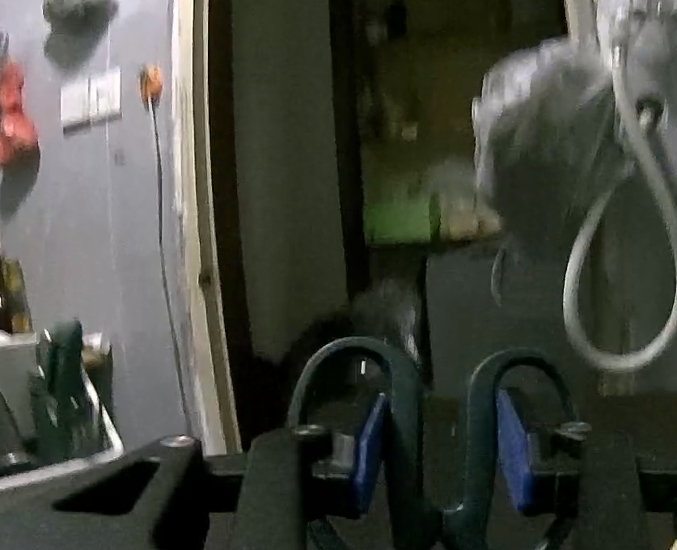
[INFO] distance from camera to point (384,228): 2147 mm.
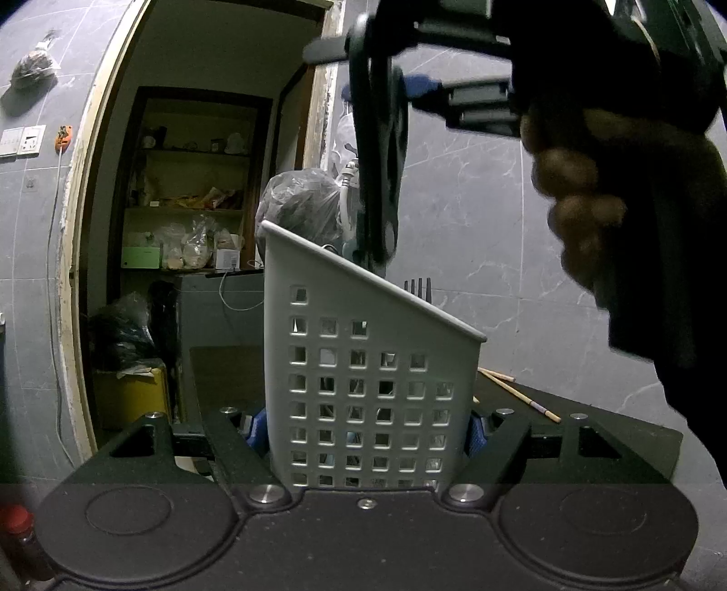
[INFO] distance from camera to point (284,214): 752 mm.
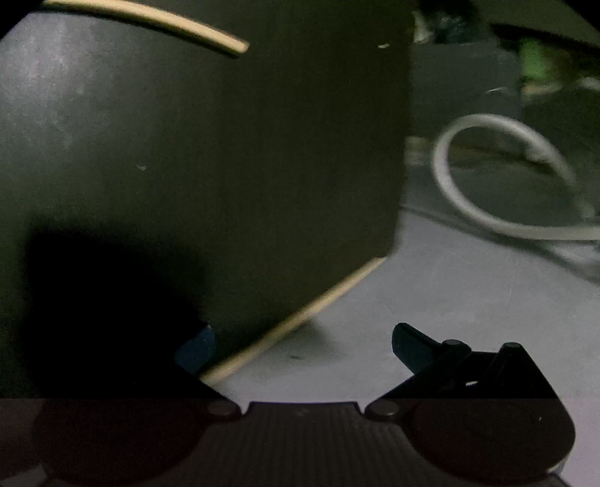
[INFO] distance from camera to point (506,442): 36 mm.
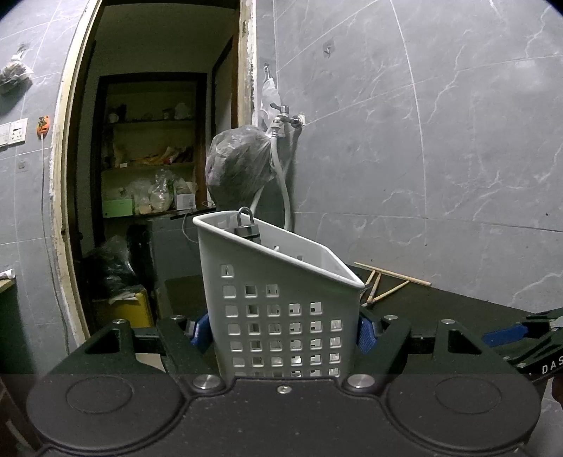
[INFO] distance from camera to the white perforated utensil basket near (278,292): 108 mm.
